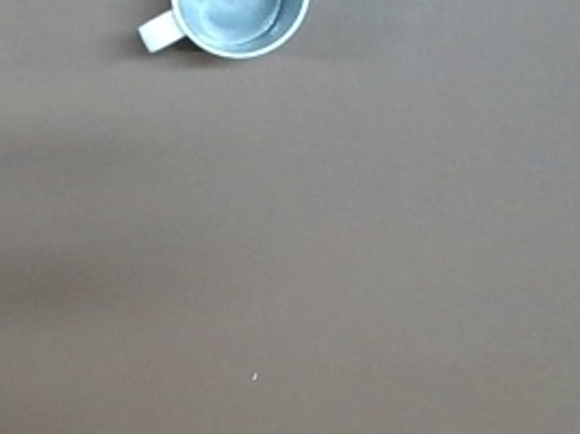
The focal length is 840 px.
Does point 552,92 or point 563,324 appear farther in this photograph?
point 563,324

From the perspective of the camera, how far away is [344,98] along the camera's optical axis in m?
0.621

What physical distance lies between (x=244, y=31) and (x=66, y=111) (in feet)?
0.464

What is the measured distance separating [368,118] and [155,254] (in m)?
0.187

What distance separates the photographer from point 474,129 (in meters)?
0.637

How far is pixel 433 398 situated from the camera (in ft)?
2.247

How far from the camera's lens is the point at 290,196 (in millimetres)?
633

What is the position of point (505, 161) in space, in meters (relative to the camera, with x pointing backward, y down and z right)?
(-0.645, -0.041, 0.154)

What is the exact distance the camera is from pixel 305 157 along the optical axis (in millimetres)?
627

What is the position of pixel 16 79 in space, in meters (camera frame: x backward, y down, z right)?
(-0.587, -0.100, -0.198)

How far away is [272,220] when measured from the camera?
63.5 centimetres

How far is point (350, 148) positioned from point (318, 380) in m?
0.184

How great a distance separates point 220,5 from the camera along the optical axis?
1.919 ft

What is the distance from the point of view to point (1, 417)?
2.126ft

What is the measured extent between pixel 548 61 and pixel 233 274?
274mm

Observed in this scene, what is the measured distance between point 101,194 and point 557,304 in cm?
35.5

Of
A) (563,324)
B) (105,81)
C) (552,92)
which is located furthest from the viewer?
(563,324)

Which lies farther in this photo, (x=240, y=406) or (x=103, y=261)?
(x=240, y=406)

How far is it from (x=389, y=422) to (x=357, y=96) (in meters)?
0.258

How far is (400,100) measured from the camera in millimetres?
626

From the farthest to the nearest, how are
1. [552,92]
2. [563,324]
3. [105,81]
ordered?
[563,324] > [552,92] > [105,81]

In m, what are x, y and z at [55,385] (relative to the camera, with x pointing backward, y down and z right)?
(-0.647, 0.133, -0.184)

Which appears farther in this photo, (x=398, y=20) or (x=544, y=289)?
(x=544, y=289)
